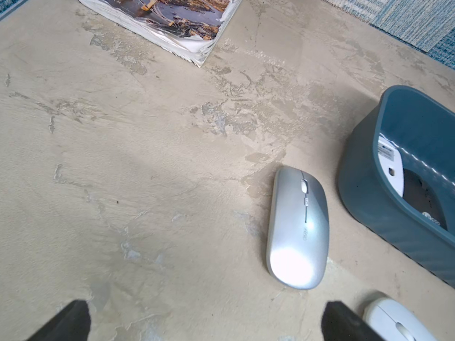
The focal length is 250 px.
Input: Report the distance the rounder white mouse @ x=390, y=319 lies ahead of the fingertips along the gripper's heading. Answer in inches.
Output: 2.9 inches ahead.
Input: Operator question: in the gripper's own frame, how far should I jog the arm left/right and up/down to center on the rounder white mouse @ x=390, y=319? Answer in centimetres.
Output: Move 15.6 centimetres right and 11.2 centimetres down.
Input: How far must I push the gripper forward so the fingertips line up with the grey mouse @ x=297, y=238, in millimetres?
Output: Looks like 100 millimetres.
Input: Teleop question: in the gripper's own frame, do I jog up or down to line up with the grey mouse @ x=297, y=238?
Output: It's down.
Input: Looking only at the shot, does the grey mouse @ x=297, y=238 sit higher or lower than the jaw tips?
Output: In the shot, the grey mouse @ x=297, y=238 appears higher than the jaw tips.
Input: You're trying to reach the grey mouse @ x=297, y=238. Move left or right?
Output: The grey mouse @ x=297, y=238? right.
